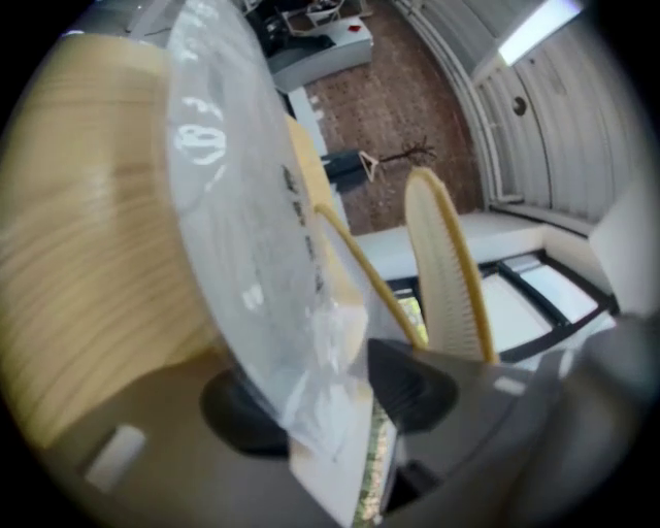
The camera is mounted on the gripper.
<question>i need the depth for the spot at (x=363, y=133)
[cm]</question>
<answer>176.4 centimetres.</answer>
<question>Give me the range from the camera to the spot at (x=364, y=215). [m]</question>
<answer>2.221 metres.</answer>
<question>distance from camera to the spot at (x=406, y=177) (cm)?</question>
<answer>187.6 centimetres.</answer>
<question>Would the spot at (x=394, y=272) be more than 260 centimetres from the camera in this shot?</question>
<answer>No.</answer>
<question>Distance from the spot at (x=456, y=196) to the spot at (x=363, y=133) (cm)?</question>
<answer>159.2 centimetres.</answer>
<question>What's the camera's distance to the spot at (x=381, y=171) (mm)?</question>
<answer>1928 millimetres.</answer>
